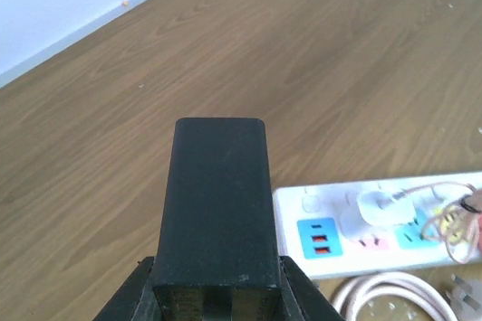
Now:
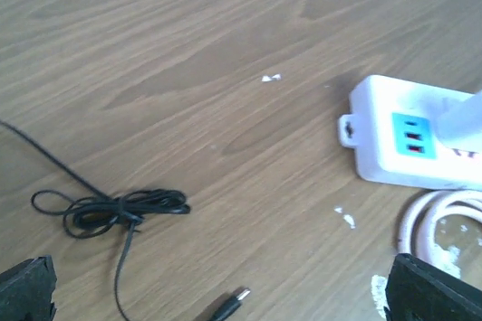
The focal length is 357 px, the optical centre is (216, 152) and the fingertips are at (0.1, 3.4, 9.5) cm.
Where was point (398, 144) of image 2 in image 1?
[306, 250]
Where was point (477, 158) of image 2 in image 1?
[381, 244]
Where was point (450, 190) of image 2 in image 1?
[369, 274]
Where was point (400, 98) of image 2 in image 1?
[305, 204]
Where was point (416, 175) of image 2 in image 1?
[327, 274]
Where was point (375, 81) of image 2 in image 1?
[280, 195]
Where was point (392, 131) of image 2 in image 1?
[299, 239]
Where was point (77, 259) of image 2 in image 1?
out of view
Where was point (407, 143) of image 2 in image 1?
[314, 246]
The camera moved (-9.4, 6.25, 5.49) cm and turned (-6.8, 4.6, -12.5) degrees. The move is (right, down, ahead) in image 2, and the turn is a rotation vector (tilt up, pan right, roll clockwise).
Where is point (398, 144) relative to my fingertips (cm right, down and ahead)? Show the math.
Same point in image 1: (306, 250)
Lens distortion: small
With the camera's turn undone = (306, 250) rotated by (6.8, -4.6, 12.5) degrees = (257, 218)
Parallax in x = 257 - 398 = -141 px
Pixels from centre = 257 - 216 = 41 px
Depth = (focal length * move right - pixels from centre * move ahead) / parallax = (357 * (-9.4) - 41 * 5.49) / (-141) = (-3355.8 - 225.09) / (-141) = -3580.89 / (-141) = 25.4 cm
Right of the camera ≈ 13.1 cm
Down from the camera ≈ -0.6 cm
From the fingertips = (right, down, depth) - fingertips = (13.1, -0.6, 25.4) - (0.1, 3.4, 9.5) = (13.0, -4.0, 15.9) cm
Would closing now pinch that exact spot? no
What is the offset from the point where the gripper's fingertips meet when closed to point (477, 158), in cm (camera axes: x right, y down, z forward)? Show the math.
Same point in image 1: (381, 244)
Lens distortion: small
With the camera's turn undone = (381, 244) rotated by (6.8, -4.6, 12.5) degrees = (326, 226)
Parallax in x = 326 - 477 = -151 px
Pixels from centre = 326 - 216 = 110 px
Depth = (focal length * move right - pixels from centre * move ahead) / parallax = (357 * (-9.4) - 110 * 5.49) / (-151) = (-3355.8 - 603.9) / (-151) = -3959.7 / (-151) = 26.2 cm
Right of the camera ≈ 19.4 cm
Down from the camera ≈ 0.5 cm
From the fingertips = (right, down, depth) - fingertips = (19.4, 0.5, 26.2) - (0.1, 3.4, 9.5) = (19.3, -2.9, 16.7) cm
Would closing now pinch that exact spot? no
